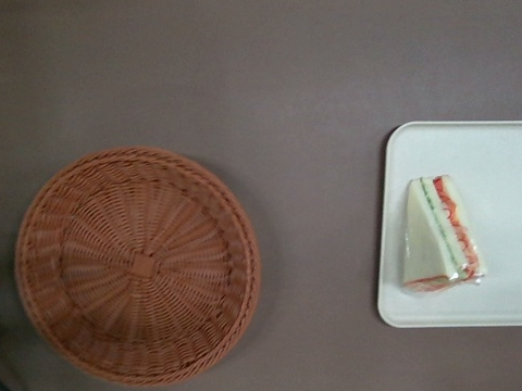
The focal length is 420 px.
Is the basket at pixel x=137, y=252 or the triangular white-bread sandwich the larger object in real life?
basket

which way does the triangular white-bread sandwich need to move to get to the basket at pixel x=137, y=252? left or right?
left

